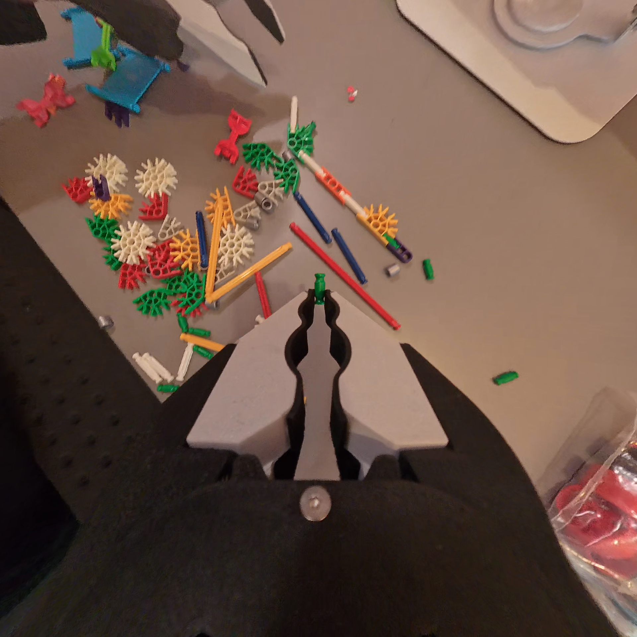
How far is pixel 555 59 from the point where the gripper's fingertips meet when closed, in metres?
0.31

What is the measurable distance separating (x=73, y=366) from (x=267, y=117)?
0.28m

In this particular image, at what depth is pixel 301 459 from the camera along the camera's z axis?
22.3cm

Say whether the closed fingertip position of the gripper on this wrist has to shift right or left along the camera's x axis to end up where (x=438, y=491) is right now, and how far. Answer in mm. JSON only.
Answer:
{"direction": "right", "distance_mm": 24}

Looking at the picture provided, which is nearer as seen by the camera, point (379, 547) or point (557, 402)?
point (379, 547)

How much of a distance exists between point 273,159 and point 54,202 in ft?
0.70

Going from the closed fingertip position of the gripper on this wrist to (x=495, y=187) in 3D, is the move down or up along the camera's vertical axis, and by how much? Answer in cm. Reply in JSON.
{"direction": "up", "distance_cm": 10.0}

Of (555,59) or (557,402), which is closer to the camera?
(557,402)

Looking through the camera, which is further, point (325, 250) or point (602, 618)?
point (325, 250)

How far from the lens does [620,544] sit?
0.566ft

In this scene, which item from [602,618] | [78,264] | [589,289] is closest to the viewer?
[602,618]

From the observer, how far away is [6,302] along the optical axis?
227 millimetres

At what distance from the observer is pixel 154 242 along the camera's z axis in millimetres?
245

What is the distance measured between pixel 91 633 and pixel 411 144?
30.9cm

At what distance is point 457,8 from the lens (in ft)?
0.81

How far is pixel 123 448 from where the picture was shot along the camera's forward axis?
211 mm

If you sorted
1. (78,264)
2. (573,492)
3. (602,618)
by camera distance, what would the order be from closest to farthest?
(602,618)
(573,492)
(78,264)

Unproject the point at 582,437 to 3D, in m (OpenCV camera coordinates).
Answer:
(0.210, 0.095, 0.213)

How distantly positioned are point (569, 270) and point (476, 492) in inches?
10.13

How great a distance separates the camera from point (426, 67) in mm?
247

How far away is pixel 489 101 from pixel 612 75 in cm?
10.3

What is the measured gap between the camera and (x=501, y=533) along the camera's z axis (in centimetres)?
4.9

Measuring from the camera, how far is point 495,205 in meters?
0.23

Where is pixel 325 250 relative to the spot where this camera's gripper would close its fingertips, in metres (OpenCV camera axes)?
(0.006, -0.046, 0.086)

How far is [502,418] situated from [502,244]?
0.15 m

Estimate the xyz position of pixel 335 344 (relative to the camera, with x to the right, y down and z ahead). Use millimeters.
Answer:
(7, 10, 106)

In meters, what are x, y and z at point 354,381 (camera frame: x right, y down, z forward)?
(0.011, 0.019, 0.080)
